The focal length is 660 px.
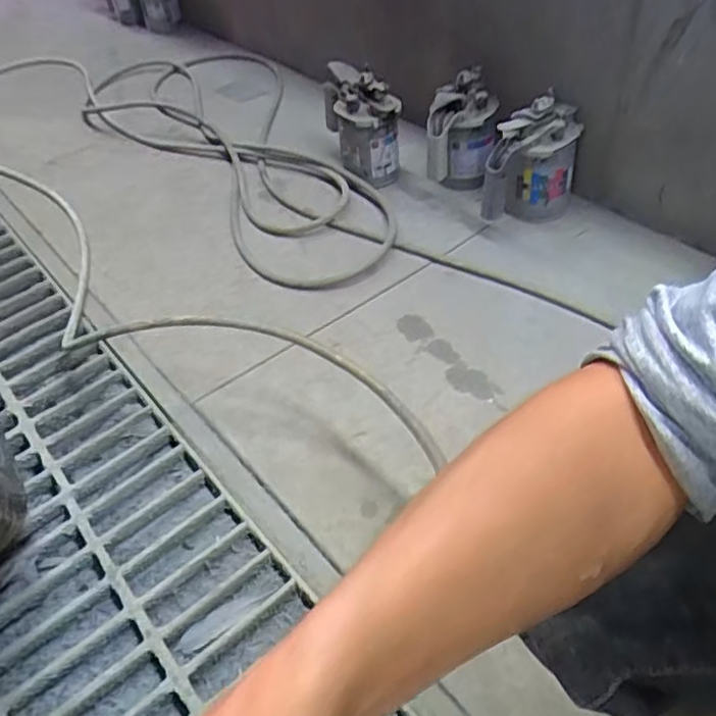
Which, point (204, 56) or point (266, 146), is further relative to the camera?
point (204, 56)

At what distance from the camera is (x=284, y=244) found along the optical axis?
1.064 m

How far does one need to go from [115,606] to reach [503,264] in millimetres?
717

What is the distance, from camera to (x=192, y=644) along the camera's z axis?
26.66 inches

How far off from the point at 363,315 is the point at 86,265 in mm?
490

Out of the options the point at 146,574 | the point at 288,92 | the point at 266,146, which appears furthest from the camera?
the point at 288,92

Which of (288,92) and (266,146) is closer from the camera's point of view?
(266,146)

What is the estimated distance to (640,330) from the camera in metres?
0.285

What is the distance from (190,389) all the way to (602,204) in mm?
695

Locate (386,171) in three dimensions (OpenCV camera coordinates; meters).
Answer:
(0.049, -0.324, 1.145)

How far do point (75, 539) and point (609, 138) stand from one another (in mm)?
910

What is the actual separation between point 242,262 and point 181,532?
0.453m

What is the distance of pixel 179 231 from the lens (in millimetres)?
1115

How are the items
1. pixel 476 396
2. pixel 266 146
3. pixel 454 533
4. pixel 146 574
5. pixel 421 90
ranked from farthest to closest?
pixel 266 146
pixel 421 90
pixel 476 396
pixel 146 574
pixel 454 533

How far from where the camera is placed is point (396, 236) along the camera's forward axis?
1050mm

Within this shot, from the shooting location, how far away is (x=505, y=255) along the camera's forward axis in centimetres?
104.3

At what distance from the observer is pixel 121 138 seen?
4.516 ft

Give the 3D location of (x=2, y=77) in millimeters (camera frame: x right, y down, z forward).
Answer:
(-904, -715, 1673)

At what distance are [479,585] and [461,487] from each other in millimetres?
39

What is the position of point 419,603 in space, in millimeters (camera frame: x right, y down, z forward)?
(23, 91, 243)

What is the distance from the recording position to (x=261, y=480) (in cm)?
78.0

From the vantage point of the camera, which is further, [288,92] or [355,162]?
[288,92]

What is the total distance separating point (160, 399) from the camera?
0.890 m
